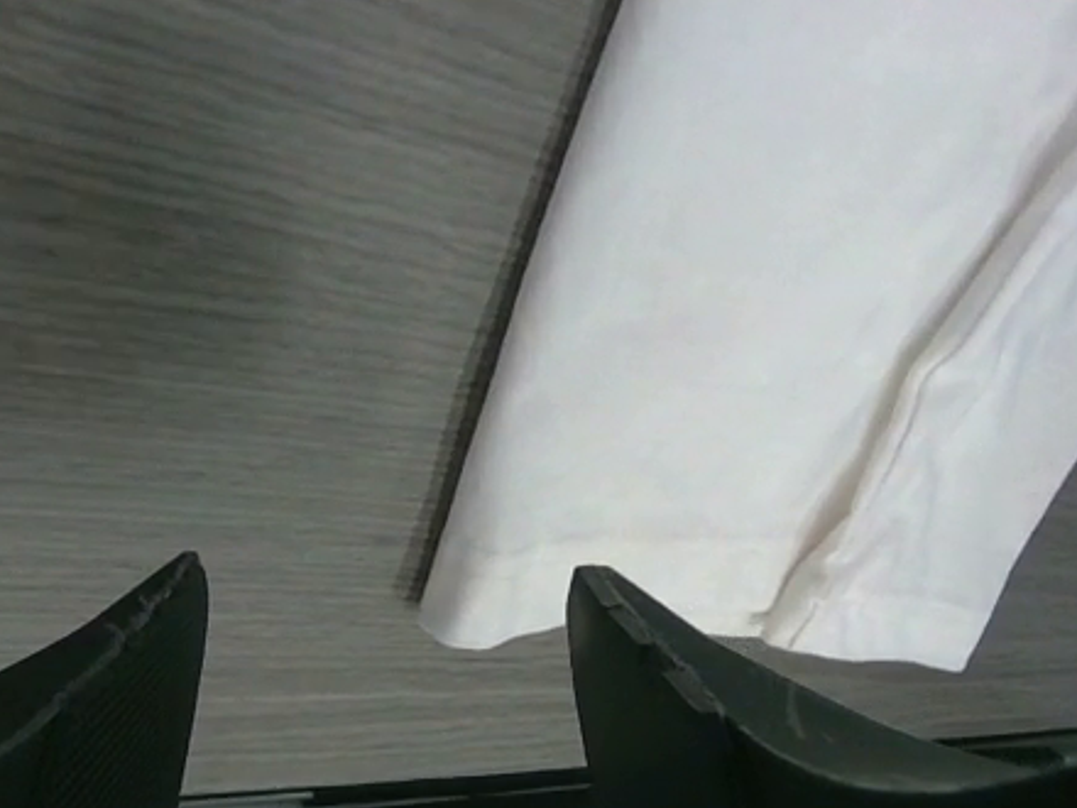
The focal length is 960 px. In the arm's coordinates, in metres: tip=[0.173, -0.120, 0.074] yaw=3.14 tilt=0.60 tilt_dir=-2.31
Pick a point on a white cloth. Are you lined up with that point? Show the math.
White cloth: at (867, 246)
Spot straight below the gripper: (275, 431)
Offset right in the picture ≈ 0.158 m
Offset up in the picture ≈ 0.025 m
Picture right, in the arm's axes = (cos(yaw), sin(yaw)) = (cos(3.14), sin(3.14)) = (-1.000, 0.002)
Picture up, in the arm's axes = (-sin(yaw), cos(yaw)) = (-0.002, -1.000)
Move = offset right * picture right + offset up * picture up = 0.158 * (-1.000, 0.002) + 0.025 * (-0.002, -1.000) = (-0.158, -0.025) m
Goal = tip + move = (0.173, -0.120) + (-0.158, -0.025) = (0.015, -0.145) m
Length of the move = sqrt((-0.158)^2 + (-0.025)^2) = 0.160 m
Lined up (within 0.02 m)? 0.160 >= 0.02, so no
